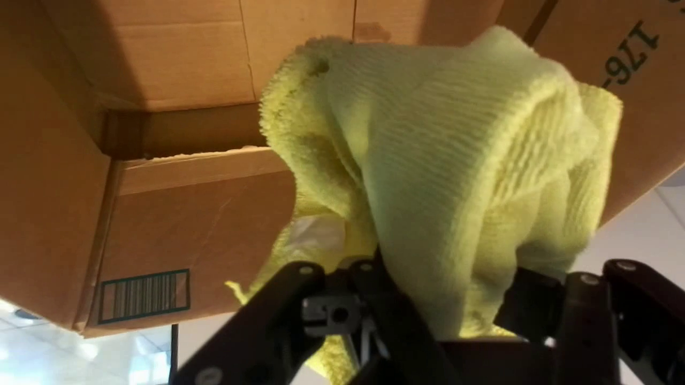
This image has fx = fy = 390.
Checking: how far is the yellow-green cloth towel at pixel [439, 139] from my camera right now? Reply in plain English.
Answer:
The yellow-green cloth towel at pixel [439, 139] sits 10.7 cm from the camera.
Quick one: depth of pixel [459, 353]? Reply in plain English.
Answer:
The camera depth at pixel [459, 353] is 9.1 cm.
the depth at pixel [413, 194]? Reply in plain English.
Answer:
The estimated depth of pixel [413, 194] from the camera is 11.3 cm.
is pixel [425, 205] nearer to camera compared to pixel [155, 259]
(Y/N)
Answer:
Y
Compared with pixel [515, 261], is pixel [139, 221] farther from the camera? (Y/N)
Answer:
Y
Could you work out the distance between the yellow-green cloth towel at pixel [439, 139] and pixel [459, 353]? Reply in plain English.
Answer:
The distance from the yellow-green cloth towel at pixel [439, 139] to pixel [459, 353] is 5.4 cm.
Calculate the distance from pixel [139, 221] to pixel [413, 194]. Reply in plain English.
Answer:
Going straight from pixel [139, 221] to pixel [413, 194] covers 31.8 cm.
